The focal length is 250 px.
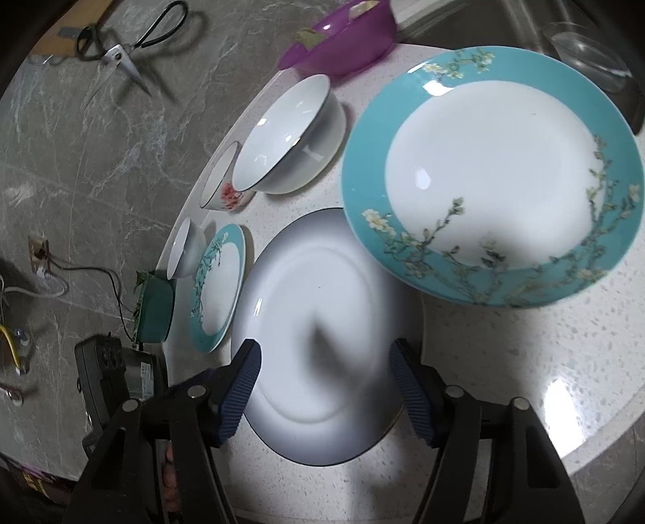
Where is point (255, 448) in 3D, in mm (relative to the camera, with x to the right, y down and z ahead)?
(-60, 157, 185)

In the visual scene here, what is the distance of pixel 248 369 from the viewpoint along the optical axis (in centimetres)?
9.9

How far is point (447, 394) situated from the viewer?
2.70 inches

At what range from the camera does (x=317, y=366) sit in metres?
0.16

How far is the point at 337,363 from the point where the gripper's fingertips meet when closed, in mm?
31

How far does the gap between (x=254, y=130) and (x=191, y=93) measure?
21.1cm

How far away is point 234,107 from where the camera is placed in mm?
364

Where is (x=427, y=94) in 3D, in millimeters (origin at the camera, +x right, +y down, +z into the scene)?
(92, -158, 150)

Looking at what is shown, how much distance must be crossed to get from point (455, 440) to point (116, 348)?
0.869 ft

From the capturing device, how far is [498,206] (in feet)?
0.35

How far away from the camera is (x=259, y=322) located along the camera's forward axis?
0.23 meters

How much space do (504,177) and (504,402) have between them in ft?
0.40

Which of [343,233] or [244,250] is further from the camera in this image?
[244,250]

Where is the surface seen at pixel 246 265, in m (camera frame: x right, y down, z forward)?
(-0.089, -0.018, 0.290)

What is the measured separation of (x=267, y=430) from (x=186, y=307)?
37.2cm

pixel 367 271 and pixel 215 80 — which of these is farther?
pixel 215 80

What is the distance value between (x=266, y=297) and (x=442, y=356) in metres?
0.17

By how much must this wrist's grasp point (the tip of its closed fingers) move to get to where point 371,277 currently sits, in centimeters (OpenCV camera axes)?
(3.1, -3.8, 2.1)

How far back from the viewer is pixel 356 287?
0.522 feet

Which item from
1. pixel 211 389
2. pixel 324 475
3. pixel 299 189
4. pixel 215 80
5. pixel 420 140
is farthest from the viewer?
pixel 215 80

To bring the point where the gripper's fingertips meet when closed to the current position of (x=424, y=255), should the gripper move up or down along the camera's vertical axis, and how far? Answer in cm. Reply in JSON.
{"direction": "up", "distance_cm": 5.0}

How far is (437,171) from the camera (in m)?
0.14

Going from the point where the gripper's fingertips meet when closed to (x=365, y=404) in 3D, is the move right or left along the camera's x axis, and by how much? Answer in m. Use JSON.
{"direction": "right", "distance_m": 0.025}

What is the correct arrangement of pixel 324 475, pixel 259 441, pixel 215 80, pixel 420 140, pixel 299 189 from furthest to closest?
pixel 215 80, pixel 299 189, pixel 259 441, pixel 420 140, pixel 324 475

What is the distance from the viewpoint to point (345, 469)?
0.404ft

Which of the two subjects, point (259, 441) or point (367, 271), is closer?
point (367, 271)

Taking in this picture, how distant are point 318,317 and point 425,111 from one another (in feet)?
0.63
